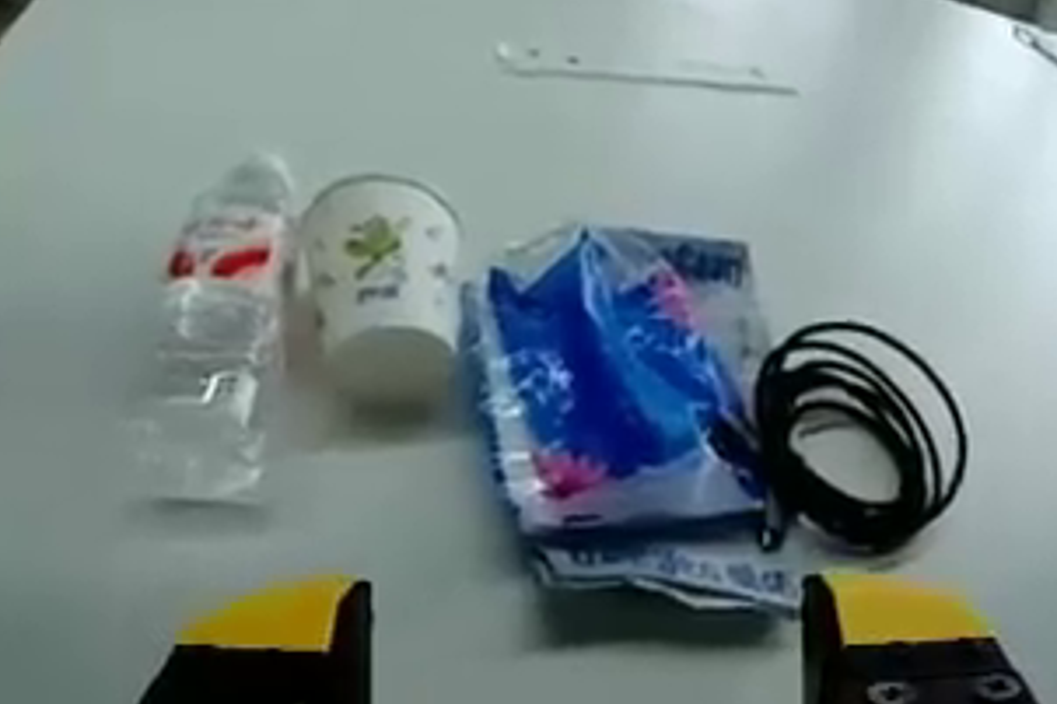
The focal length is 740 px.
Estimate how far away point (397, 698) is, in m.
0.199
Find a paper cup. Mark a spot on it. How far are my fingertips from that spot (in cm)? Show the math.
Where the fingertips would meet: pixel (574, 544), depth ≈ 12.4 cm
Paper cup: pixel (376, 232), depth ≈ 28.6 cm
Forward = object depth - fingertip depth = 28.6 - 12.4 = 16.2 cm
Right of the fingertips ≈ -8.2 cm
Down from the fingertips ≈ -6.1 cm
Total distance = √(forward² + right² + down²) = √(16.2² + (-8.2)² + (-6.1)²) = 19.2 cm
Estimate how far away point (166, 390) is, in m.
0.264
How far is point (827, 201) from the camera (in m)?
0.522
